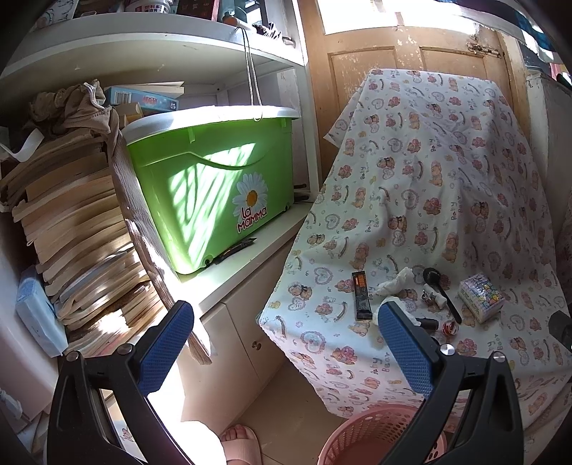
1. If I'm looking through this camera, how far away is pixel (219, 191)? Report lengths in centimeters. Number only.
37.3
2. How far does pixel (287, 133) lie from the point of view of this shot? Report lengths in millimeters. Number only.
516
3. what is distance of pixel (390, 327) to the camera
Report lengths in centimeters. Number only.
8.9
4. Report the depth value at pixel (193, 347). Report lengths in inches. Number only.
11.4
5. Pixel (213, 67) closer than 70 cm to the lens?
yes
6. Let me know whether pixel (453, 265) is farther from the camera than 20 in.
no
